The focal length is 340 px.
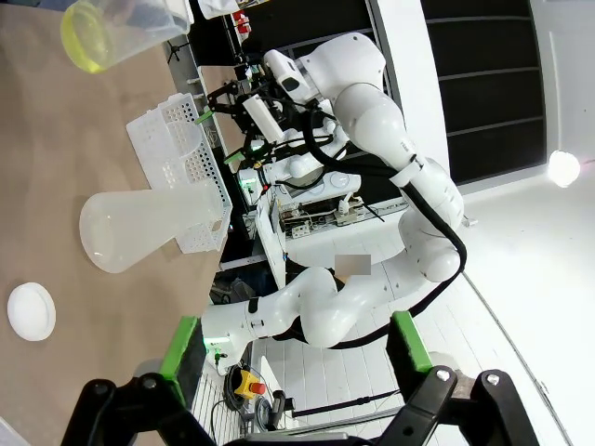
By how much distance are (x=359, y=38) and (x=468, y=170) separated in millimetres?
5000

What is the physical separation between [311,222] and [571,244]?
12.245 ft

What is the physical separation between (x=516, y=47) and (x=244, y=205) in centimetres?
481.4

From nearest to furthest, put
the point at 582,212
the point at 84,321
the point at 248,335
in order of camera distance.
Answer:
the point at 84,321, the point at 248,335, the point at 582,212

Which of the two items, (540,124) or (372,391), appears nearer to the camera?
(372,391)

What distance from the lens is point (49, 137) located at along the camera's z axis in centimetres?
30.8

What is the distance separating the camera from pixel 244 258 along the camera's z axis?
216.7 centimetres

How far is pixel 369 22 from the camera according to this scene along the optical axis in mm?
3669

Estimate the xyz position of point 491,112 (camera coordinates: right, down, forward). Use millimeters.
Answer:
(2959, -1760, 4268)

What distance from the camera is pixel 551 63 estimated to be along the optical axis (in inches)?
143.14

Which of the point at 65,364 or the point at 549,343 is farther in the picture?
the point at 549,343

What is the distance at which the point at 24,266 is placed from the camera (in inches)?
9.57

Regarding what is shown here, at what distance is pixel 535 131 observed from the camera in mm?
4438

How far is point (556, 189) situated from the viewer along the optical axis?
4111 mm

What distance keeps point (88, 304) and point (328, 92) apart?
1.549 ft

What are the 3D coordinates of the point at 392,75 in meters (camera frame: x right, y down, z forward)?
(1.238, -1.952, 3.845)

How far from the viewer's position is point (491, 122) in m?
4.339

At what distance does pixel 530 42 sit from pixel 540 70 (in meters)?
0.502

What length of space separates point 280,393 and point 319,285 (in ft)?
1.796

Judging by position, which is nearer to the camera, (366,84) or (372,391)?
(366,84)

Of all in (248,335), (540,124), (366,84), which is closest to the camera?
(366,84)

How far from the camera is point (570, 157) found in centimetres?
216.6

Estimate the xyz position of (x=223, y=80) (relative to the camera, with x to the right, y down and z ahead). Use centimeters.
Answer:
(-46.5, -97.0, 200.9)
